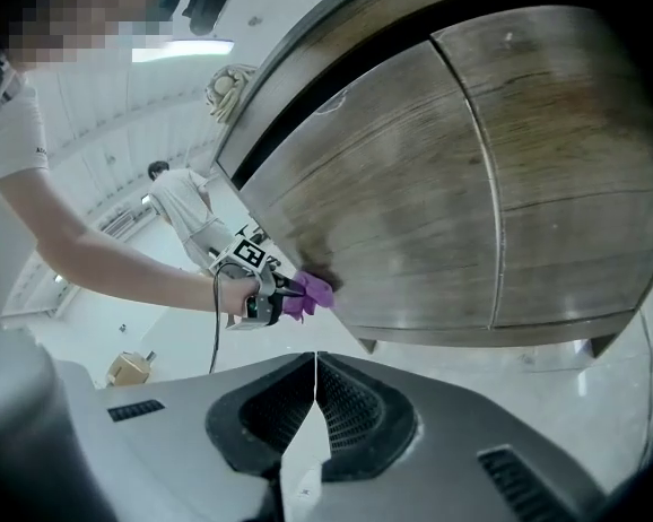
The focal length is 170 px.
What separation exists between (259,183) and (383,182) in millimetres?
205

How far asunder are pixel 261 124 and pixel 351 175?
147 millimetres

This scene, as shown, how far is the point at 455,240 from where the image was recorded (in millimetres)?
197

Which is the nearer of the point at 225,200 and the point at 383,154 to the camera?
the point at 383,154

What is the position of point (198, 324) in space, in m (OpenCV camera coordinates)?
(-1.013, 0.500, 1.098)

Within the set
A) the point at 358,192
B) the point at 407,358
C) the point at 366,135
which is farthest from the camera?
the point at 407,358

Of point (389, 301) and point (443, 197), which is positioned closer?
point (443, 197)

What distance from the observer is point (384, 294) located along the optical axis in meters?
0.328

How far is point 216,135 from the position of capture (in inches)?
122.93

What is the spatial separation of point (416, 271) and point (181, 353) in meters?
1.632

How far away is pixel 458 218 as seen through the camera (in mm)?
179

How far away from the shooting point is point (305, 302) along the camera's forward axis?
0.377 meters

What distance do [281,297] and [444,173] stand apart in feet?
1.089

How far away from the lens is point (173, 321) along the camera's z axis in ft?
3.207

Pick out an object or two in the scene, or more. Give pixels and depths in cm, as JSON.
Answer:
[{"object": "cloth", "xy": [314, 294], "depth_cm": 38.2}, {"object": "wooden cabinet door", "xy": [405, 197], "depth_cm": 19.5}]

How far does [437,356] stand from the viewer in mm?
442

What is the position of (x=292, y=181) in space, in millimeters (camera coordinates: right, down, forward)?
(-51, -122, 246)

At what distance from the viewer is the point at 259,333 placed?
1.081 metres
